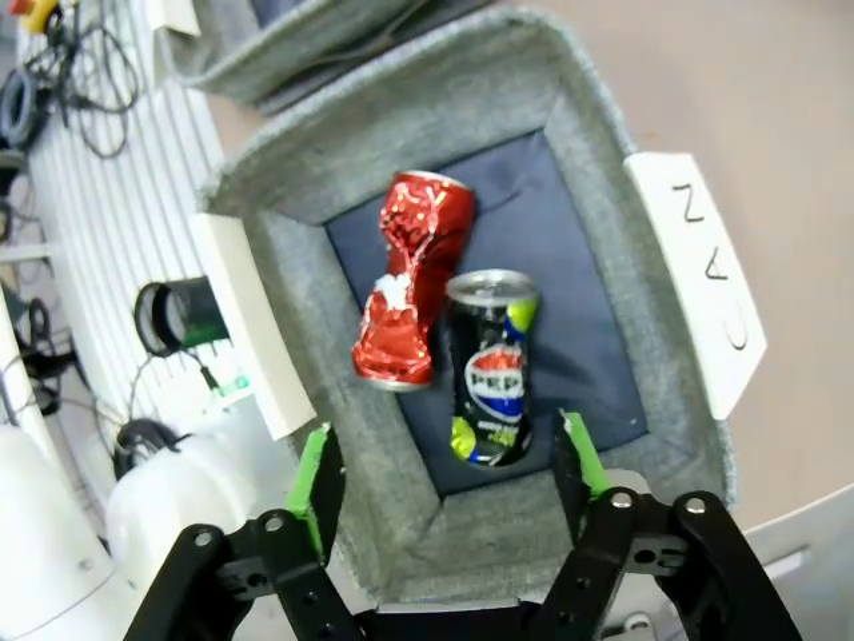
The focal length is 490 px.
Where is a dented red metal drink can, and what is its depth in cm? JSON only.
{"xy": [410, 274], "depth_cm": 27.4}
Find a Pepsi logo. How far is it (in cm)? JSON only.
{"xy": [490, 370], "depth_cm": 28.2}
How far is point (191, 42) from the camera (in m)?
0.28
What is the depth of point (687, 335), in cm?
20.5
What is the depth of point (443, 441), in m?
0.34
